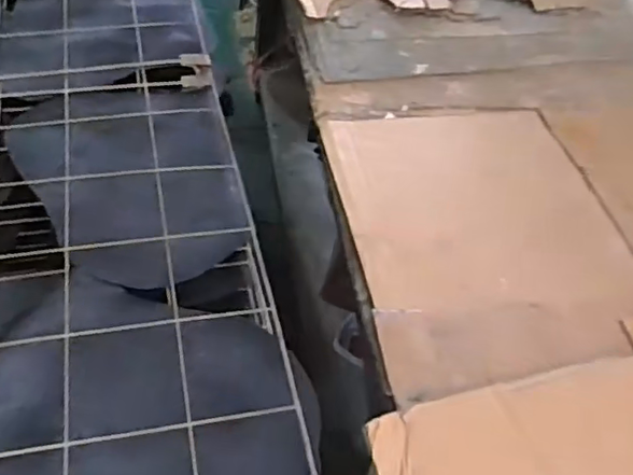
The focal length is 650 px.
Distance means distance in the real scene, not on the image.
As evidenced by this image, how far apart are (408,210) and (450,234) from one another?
0.064m

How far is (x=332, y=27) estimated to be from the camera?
1178mm

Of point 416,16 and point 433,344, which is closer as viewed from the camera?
point 433,344

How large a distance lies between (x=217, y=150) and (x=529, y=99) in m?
0.575

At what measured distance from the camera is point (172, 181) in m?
0.744

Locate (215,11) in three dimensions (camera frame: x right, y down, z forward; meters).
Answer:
(-0.400, -0.899, 2.485)

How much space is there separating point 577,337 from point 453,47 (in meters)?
0.576

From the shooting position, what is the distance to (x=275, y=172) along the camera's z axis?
1.843 meters

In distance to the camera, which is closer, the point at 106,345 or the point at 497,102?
the point at 106,345

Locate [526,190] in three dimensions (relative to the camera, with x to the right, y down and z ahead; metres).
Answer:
(0.296, -0.072, 0.975)

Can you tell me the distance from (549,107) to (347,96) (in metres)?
0.332

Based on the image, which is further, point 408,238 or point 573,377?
point 408,238

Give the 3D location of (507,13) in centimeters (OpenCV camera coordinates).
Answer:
(35.3, -42.3, 123.8)

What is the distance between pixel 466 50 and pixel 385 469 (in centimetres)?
77.4

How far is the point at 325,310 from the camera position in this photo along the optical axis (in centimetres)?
146.8

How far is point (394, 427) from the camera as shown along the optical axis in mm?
693

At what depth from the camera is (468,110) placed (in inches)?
42.63

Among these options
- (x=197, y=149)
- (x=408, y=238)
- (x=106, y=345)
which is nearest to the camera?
(x=106, y=345)

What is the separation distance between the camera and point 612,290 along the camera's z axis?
87.0 centimetres

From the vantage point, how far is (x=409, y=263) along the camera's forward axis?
2.840 ft

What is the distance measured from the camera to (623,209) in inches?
38.21

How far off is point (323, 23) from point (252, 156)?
2.618ft

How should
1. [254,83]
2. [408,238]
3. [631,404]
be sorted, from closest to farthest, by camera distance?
1. [631,404]
2. [408,238]
3. [254,83]
